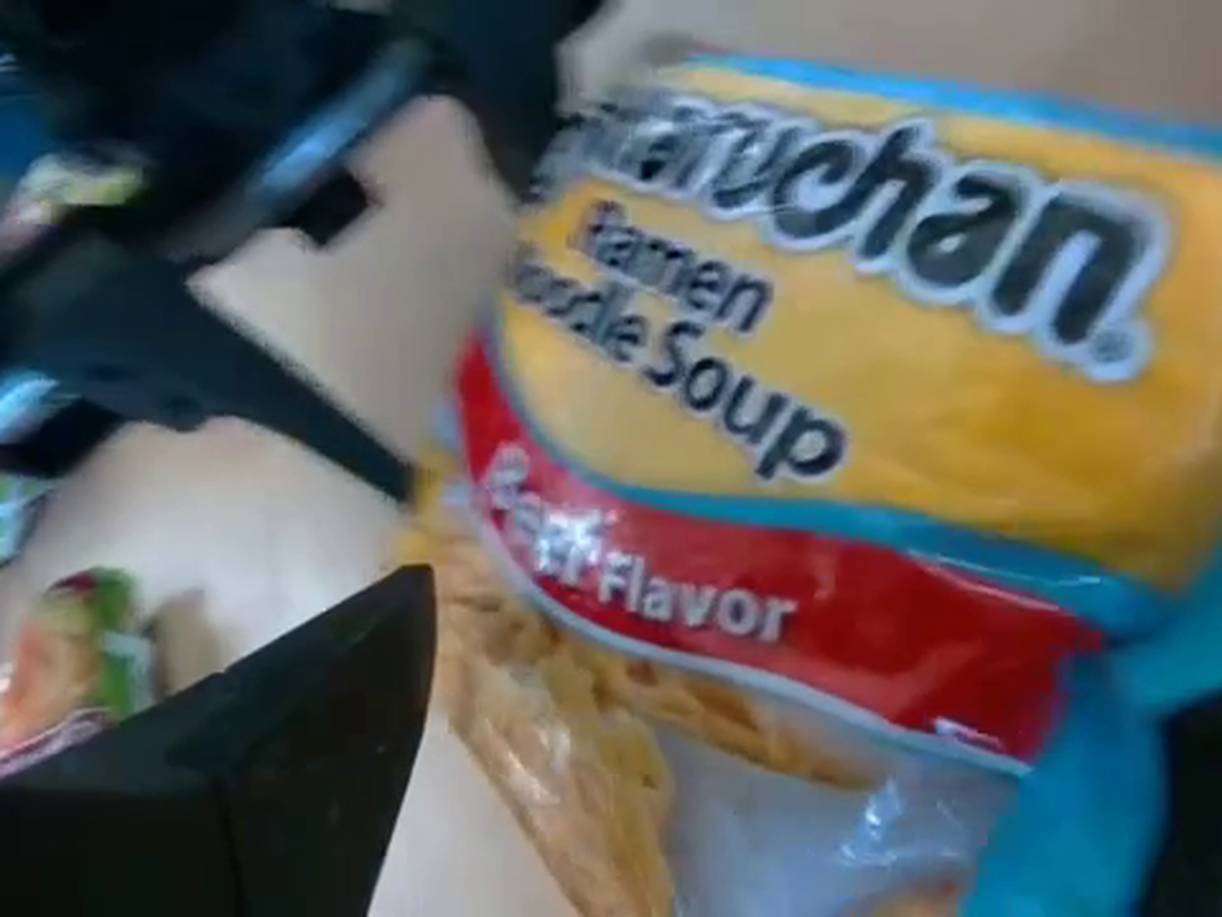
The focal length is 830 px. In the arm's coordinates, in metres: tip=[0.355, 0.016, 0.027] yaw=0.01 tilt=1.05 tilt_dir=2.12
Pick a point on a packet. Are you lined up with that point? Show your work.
Packet: at (925, 340)
Where the gripper would land if lowered vertically: (691, 600)
Error right in the image: about 0.036 m
Error up in the image: about 0.025 m
Image right, in the arm's axes = (cos(yaw), sin(yaw)) = (cos(0.01), sin(0.01)) = (1.000, 0.010)
Image up, in the arm's axes = (-sin(yaw), cos(yaw)) = (-0.010, 1.000)
Move = error right * image right + error up * image up = 0.036 * (1.000, 0.010) + 0.025 * (-0.010, 1.000) = (0.036, 0.025) m
Target = tip + move = (0.355, 0.016) + (0.036, 0.025) = (0.391, 0.041) m
Distance to move = sqrt(0.036^2 + 0.025^2) = 0.044 m
Lined up (within 0.02 m)? 0.044 >= 0.02, so no
